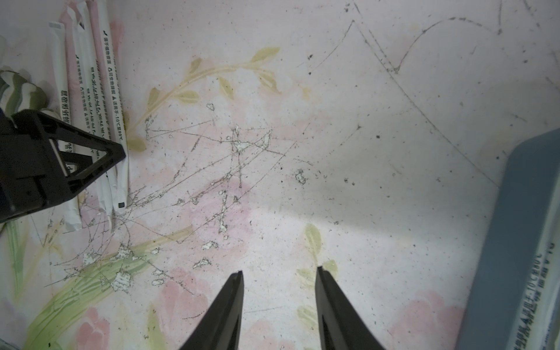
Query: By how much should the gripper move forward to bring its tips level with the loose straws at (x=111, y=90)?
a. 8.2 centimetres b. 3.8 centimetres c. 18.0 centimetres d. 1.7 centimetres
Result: c
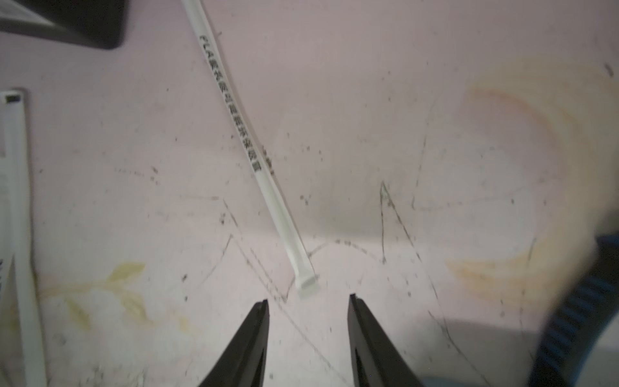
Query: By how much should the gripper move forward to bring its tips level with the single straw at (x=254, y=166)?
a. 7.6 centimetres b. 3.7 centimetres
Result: a
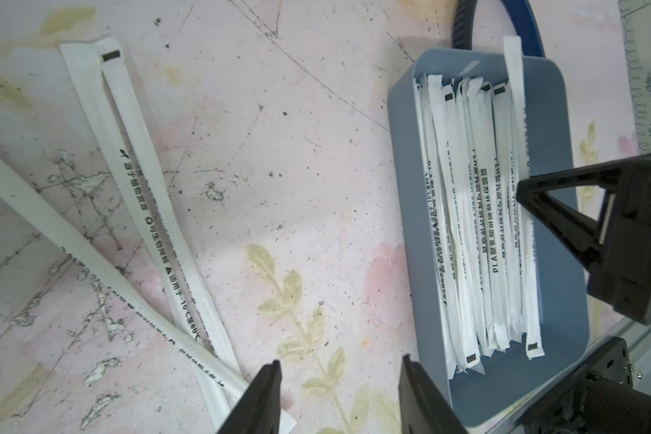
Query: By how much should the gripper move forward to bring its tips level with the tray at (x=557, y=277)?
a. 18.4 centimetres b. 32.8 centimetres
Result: a
